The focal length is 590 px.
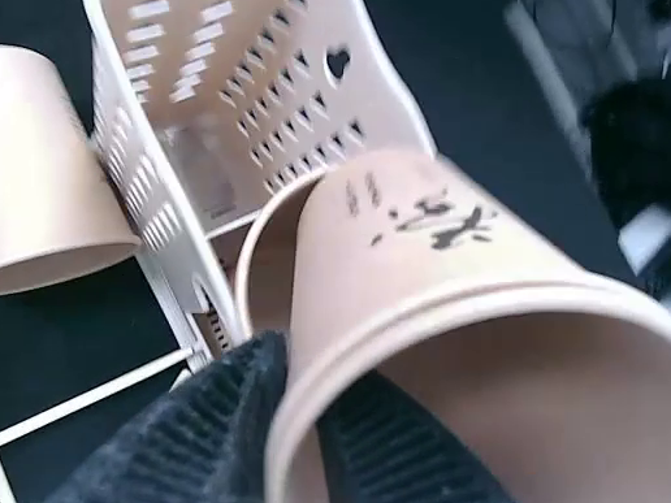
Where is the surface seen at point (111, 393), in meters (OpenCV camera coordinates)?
(-0.109, 0.069, 0.285)

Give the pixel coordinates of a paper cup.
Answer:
[479,306]

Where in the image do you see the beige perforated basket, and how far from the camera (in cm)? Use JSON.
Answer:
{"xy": [180, 124], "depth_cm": 31.2}

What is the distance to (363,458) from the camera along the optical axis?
9.4 cm

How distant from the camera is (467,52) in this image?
14.95 inches

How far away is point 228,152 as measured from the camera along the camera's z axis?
320 mm

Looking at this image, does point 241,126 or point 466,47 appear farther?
point 466,47

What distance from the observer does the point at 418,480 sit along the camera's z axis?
0.090m

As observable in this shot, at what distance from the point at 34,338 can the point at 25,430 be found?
4.2 cm

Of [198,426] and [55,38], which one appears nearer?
[198,426]

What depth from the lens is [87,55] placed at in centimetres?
28.8

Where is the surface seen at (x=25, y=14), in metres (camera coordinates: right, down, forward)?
(-0.147, -0.112, 0.280)

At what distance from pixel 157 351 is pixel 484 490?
0.773ft

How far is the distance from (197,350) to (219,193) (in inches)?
3.31

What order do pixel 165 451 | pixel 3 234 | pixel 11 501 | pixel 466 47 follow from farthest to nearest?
pixel 466 47, pixel 11 501, pixel 3 234, pixel 165 451

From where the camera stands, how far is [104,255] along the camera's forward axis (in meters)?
0.270

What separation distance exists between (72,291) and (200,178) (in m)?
0.086

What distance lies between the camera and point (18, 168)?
0.216 metres

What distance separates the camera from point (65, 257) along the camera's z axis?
0.260 metres
